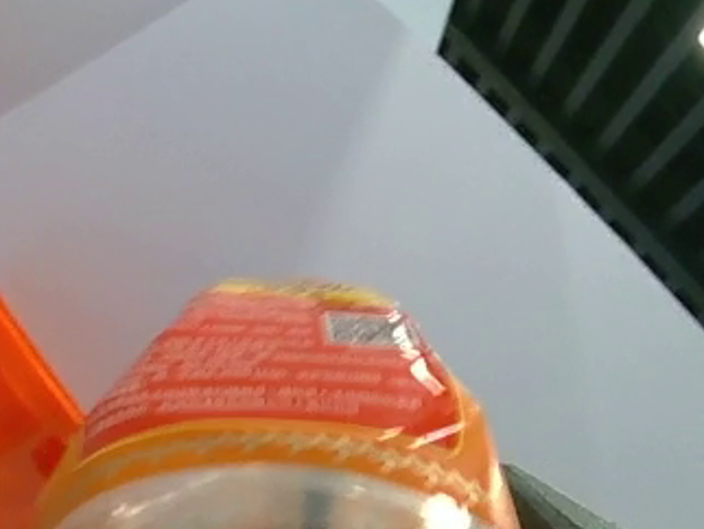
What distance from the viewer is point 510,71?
2.756m

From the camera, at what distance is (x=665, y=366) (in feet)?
2.986

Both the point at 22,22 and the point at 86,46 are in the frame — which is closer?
the point at 22,22

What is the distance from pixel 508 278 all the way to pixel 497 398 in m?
0.132

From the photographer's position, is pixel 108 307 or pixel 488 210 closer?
pixel 108 307

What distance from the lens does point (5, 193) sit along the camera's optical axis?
927 millimetres

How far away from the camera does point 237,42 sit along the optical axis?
1022 mm

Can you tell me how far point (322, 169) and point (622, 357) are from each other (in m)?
0.375

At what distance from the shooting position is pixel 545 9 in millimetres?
2498

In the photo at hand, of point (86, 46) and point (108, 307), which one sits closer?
point (108, 307)

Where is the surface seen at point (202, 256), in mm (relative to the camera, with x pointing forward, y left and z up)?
(920, 162, 7)

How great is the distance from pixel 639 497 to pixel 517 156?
386 mm

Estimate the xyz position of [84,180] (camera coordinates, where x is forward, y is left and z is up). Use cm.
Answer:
(94.2, 29.7, 9.3)

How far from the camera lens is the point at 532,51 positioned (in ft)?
8.680

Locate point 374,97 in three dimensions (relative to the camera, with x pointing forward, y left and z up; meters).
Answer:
(1.008, -0.023, 0.186)

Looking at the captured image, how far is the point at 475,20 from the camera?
2.739 metres

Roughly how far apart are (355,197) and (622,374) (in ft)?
1.100

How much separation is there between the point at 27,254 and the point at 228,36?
1.137 ft

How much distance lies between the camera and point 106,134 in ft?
3.167

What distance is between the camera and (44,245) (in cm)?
90.9

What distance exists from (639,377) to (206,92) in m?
0.563
